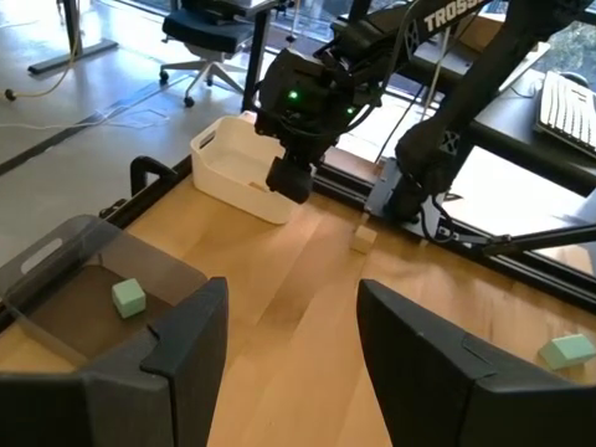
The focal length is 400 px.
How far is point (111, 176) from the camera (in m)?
2.061
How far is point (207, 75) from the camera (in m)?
2.990
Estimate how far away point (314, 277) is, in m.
0.597
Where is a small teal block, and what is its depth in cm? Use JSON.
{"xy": [126, 291], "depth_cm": 48.6}
